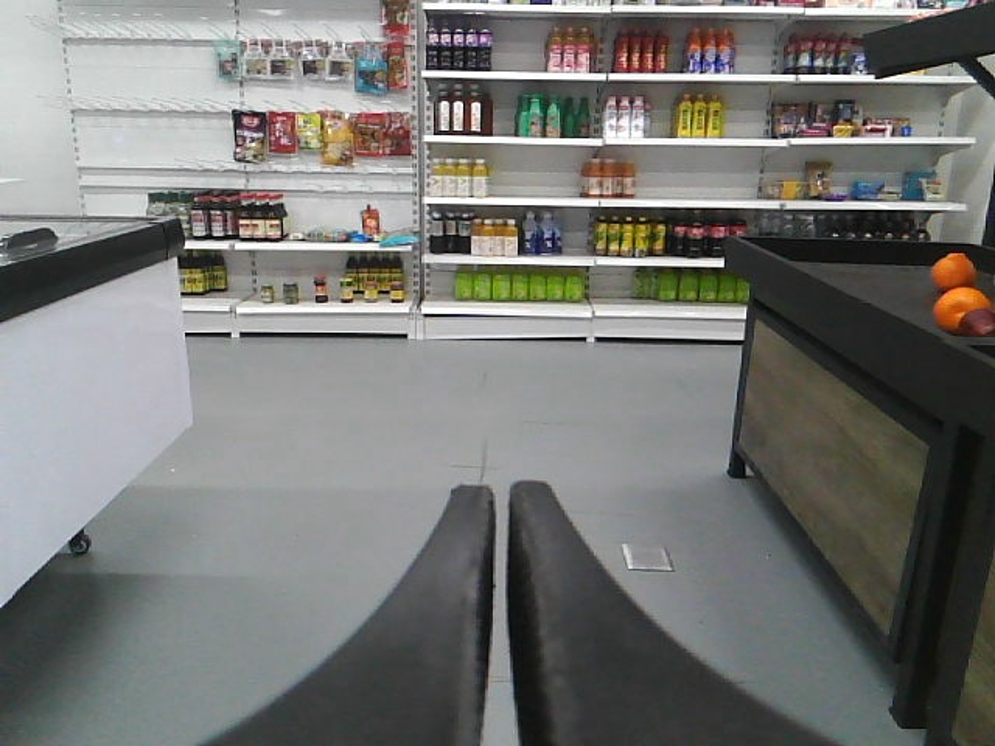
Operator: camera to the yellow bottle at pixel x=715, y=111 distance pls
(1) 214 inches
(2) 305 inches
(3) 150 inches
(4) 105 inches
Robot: 3
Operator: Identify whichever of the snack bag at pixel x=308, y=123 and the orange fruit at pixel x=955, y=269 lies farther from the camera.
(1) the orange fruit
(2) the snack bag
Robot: 2
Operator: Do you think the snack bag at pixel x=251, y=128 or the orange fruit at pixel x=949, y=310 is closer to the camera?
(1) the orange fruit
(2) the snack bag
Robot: 1
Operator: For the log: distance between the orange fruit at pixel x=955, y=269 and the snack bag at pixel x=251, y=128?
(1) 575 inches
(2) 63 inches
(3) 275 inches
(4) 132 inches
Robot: 4
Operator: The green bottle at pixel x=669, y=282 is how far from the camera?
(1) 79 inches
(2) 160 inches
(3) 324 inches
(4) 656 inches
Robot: 2
